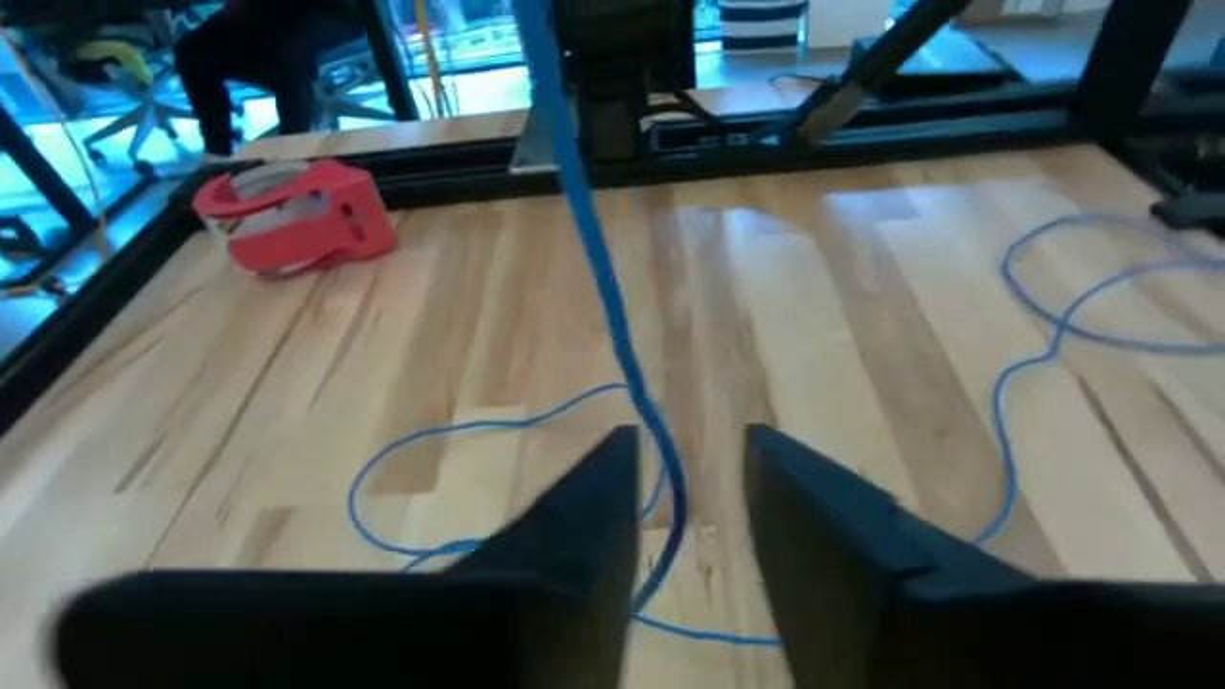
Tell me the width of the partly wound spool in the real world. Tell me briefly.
Approximately 0.114 metres.
